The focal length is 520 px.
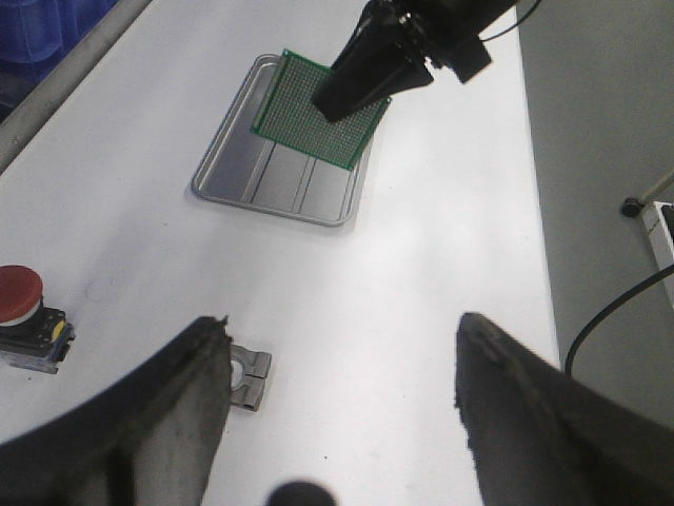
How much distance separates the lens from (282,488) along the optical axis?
1.057 feet

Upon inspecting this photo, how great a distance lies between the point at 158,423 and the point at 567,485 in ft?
0.195

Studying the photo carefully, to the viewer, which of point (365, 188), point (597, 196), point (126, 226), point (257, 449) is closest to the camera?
point (257, 449)

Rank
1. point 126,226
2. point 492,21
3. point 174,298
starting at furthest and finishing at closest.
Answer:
point 126,226
point 174,298
point 492,21

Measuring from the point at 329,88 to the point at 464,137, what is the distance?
278 mm

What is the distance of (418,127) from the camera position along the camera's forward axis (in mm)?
572

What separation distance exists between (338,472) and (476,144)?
371 millimetres

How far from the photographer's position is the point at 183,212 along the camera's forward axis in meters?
0.453

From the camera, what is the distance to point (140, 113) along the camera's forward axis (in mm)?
528

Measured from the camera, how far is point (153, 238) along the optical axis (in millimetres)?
431

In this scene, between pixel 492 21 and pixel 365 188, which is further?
pixel 365 188

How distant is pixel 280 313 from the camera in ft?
1.313

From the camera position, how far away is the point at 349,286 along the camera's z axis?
425 millimetres

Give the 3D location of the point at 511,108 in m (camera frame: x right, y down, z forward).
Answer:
(0.206, -0.144, 0.617)

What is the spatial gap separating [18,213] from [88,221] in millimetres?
57

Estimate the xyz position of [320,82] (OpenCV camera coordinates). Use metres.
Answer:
(-0.011, -0.096, 0.340)

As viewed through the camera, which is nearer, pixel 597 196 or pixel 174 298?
pixel 174 298

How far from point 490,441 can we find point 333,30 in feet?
2.166

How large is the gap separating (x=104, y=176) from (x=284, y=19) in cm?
34.3

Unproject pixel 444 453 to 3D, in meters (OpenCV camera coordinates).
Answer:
(0.072, 0.150, 0.347)

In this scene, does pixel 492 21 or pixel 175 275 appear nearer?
pixel 492 21

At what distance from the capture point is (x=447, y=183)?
0.518m

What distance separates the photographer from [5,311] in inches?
11.57
